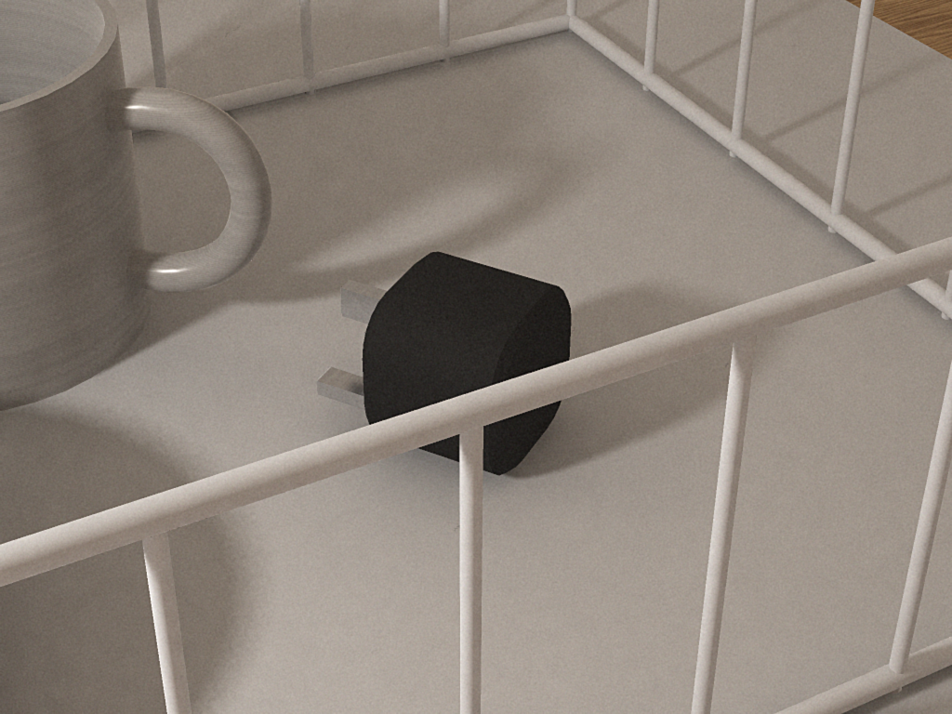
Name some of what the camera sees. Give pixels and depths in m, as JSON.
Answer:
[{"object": "mug", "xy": [92, 198], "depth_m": 0.407}]

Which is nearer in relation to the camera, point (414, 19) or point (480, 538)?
point (480, 538)

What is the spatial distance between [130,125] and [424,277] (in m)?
0.078

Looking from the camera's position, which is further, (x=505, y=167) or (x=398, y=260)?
(x=505, y=167)

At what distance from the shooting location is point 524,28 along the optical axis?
0.575 meters

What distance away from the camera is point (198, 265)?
42.5cm

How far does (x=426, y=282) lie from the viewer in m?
0.393

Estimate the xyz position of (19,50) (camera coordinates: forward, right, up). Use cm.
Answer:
(45.1, -11.8, 7.9)

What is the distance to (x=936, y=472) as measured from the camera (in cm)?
31.3

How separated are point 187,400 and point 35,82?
0.100 metres

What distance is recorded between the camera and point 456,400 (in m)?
0.246

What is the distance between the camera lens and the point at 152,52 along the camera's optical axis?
515 mm

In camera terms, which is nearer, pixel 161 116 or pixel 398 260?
pixel 161 116

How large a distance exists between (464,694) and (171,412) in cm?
16.0

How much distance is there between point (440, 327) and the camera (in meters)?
0.382

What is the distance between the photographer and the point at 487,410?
247mm

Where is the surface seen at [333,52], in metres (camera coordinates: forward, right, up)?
(0.573, -0.047, 0.100)
